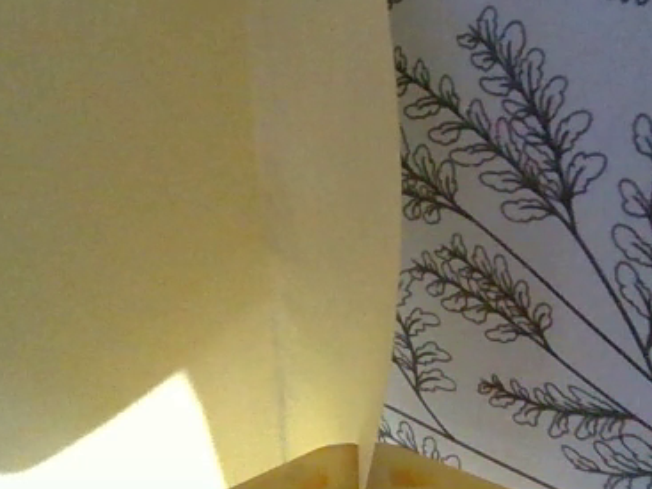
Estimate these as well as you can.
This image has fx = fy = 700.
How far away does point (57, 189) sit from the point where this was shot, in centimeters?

8.5 cm

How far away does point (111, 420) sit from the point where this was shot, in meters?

0.100 m

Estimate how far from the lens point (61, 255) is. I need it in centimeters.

8.8 cm

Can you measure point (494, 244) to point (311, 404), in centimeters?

3.9 cm

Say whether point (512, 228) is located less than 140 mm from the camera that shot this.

yes

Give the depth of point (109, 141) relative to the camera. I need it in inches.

3.3 in

